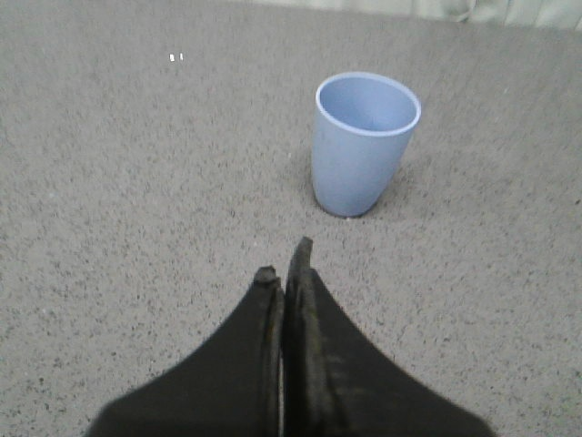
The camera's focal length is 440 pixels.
(1) What depth does the camera see pixel (507,263) at?
Solution: approx. 37.2 centimetres
(2) Distance of pixel (99,262) from camera < 20 centimetres?
Solution: no
(3) Which is further into the scene, pixel (291,277) or pixel (433,299)?
Solution: pixel (433,299)
(4) How far is pixel (230,228) to pixel (99,262)?
Solution: approx. 10.2 centimetres
(5) What's the range from the camera to pixel (230,228)?
Solution: approx. 37.2 centimetres
